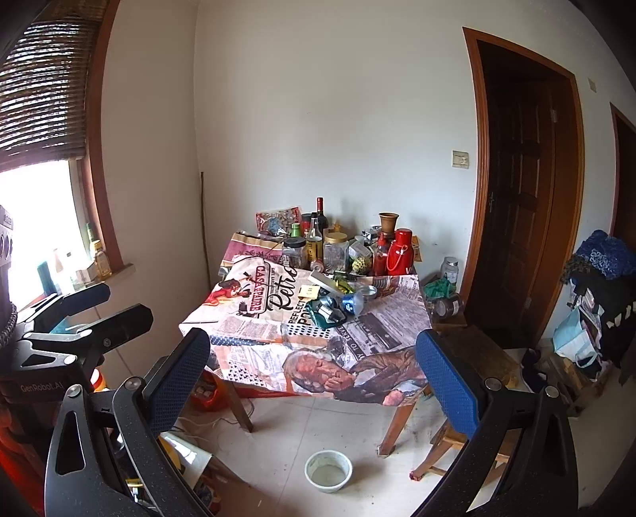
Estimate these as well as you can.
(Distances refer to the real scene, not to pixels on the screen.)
Q: Measure the spot at (x=337, y=72) to the spot at (x=462, y=219), straight line.
A: 957 mm
Q: distance camera the spot at (x=298, y=242)
A: 945 mm
Q: Tell me the depth offset from the spot at (x=272, y=450) to the spot at (x=173, y=251).
A: 254 mm
Q: Which is nearer to the camera, would you say: the spot at (x=200, y=156) or the spot at (x=462, y=219)?
A: the spot at (x=462, y=219)
Q: How far away does the spot at (x=311, y=174) sit from the point where this was shot?
A: 1174 mm
Q: what is distance of the spot at (x=337, y=72) to the camera
A: 918 mm
Q: what's the real distance the spot at (x=311, y=174) to the spot at (x=173, y=251)
A: 833 mm
